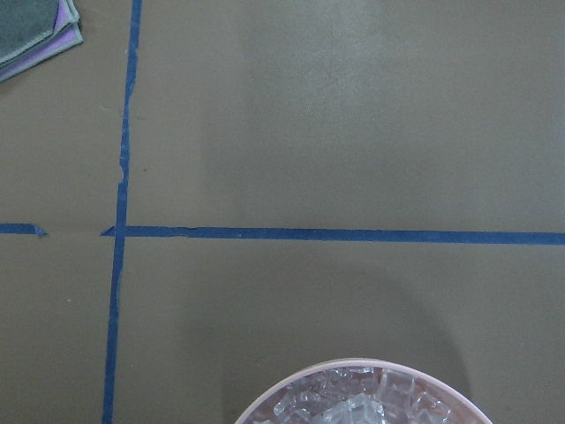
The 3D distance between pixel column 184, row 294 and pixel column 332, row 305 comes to 133 mm.
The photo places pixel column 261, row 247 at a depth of 368 mm.
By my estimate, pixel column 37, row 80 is 407 mm from the camera.
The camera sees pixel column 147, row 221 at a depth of 381 mm.
